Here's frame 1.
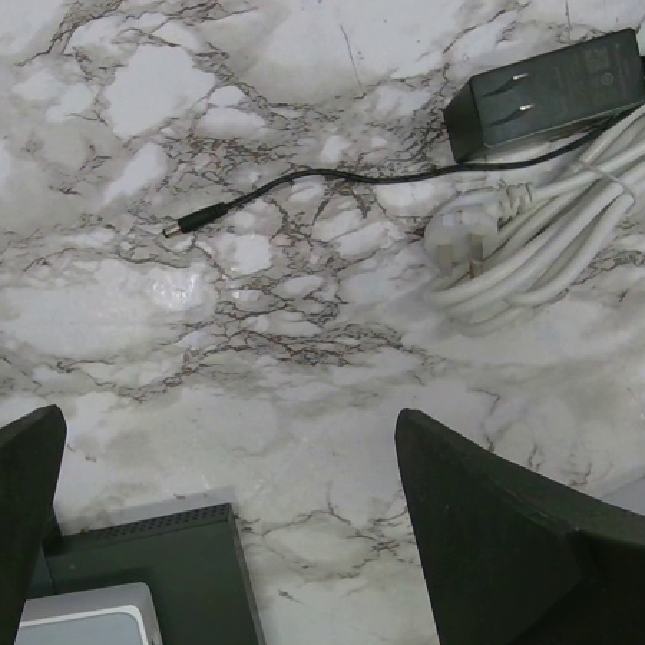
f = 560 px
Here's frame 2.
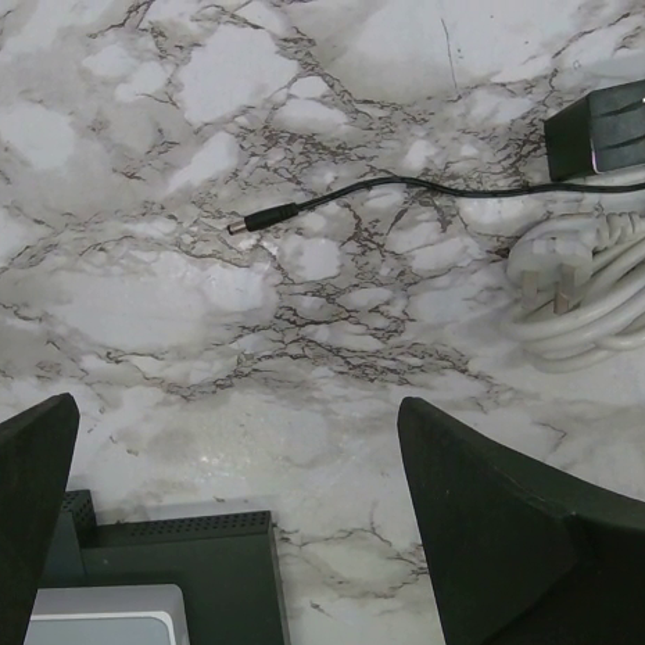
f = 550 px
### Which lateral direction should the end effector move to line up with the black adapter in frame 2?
Right.

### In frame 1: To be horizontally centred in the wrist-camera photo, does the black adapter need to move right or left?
Left.

